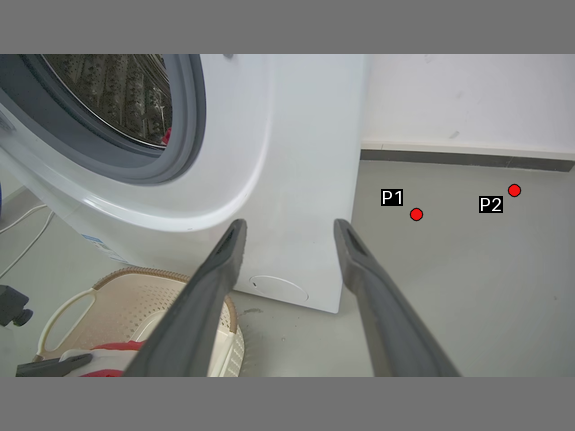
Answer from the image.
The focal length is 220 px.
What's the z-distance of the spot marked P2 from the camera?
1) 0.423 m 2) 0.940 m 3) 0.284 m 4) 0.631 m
4
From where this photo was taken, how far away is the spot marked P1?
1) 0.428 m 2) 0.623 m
2
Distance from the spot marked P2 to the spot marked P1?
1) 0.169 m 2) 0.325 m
2
